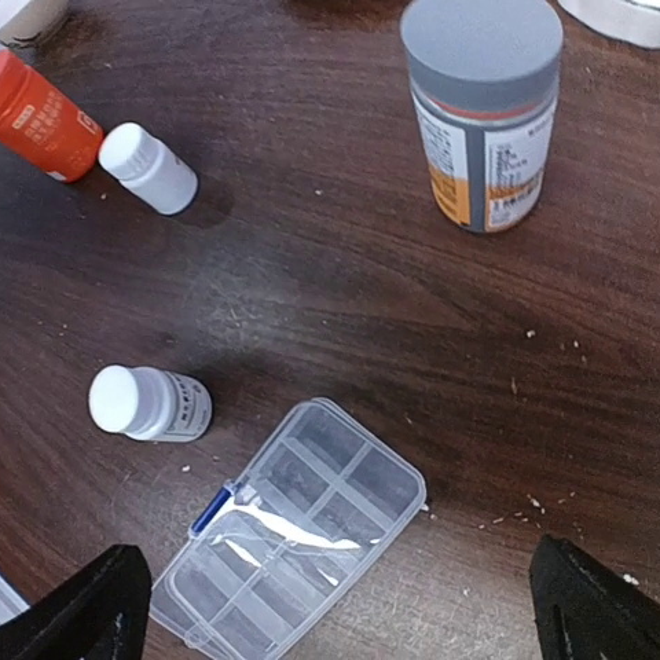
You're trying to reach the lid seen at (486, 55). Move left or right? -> The lid seen at (486, 55)? right.
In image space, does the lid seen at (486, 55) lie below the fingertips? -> No.
